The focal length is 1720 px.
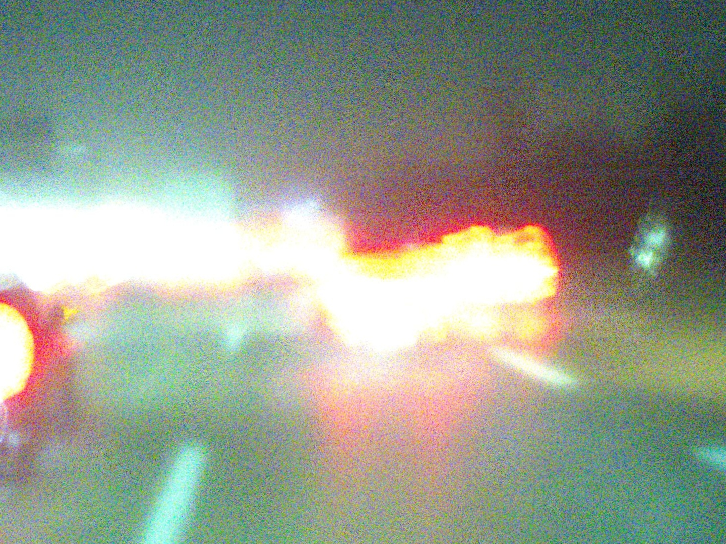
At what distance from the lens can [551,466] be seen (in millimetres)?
12086

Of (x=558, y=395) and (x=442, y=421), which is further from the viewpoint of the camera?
(x=558, y=395)

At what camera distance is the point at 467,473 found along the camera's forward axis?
11343mm

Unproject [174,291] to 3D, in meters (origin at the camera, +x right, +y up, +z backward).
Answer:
(-6.91, -0.71, -62.81)

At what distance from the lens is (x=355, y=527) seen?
9.23 meters

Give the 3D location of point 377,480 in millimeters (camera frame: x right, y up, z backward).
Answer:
(95, -1335, -11072)

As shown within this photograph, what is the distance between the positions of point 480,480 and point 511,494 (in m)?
0.68

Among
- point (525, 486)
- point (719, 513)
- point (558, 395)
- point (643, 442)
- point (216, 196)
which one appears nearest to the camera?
point (719, 513)

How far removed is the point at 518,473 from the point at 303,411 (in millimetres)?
4433

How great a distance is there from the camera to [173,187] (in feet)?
205

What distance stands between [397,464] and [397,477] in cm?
43

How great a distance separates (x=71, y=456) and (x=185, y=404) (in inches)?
163

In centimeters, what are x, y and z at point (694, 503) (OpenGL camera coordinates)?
(197, -137, -1025)

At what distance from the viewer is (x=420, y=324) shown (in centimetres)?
2021

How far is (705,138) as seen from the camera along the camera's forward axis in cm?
4882

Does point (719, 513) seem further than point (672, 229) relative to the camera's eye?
No

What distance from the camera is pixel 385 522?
946 cm

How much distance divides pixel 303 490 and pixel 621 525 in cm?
242

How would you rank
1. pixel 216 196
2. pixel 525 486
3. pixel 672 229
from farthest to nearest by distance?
pixel 672 229, pixel 216 196, pixel 525 486

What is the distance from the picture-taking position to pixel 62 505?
1005 cm

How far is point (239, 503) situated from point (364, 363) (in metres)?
10.3

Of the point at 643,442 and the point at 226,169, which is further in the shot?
the point at 226,169

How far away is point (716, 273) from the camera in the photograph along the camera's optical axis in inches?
1921
